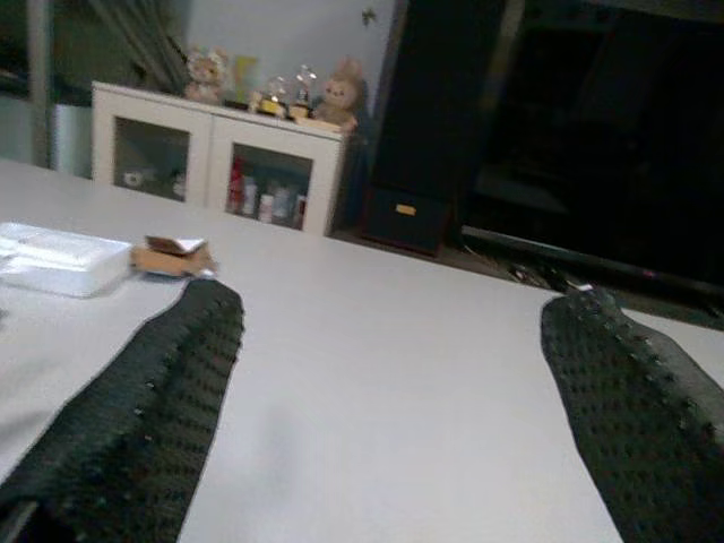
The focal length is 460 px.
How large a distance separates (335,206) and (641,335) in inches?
47.88

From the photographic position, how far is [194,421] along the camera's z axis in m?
0.074

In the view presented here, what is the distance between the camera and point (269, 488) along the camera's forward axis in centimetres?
27.8

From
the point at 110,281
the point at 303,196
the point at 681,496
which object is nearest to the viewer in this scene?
the point at 681,496

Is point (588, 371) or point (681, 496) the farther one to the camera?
point (588, 371)

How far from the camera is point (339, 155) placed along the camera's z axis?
1190 millimetres

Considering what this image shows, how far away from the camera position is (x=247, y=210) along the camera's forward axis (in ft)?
4.307

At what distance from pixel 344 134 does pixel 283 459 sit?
3.286 feet

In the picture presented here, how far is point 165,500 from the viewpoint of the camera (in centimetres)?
6.6

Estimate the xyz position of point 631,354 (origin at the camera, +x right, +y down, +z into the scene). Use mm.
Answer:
(44, 14, 73)

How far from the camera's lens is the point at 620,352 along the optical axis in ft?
0.249

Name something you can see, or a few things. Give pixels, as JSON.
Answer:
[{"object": "white glass-door cabinet", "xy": [215, 164]}]

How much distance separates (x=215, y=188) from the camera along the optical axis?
1253mm

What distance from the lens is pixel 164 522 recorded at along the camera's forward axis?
0.067 m

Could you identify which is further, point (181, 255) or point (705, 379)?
point (181, 255)

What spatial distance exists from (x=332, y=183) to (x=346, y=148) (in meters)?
0.123

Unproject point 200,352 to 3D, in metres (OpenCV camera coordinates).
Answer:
(-0.027, 0.014, 0.078)

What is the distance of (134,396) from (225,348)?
0.097 ft
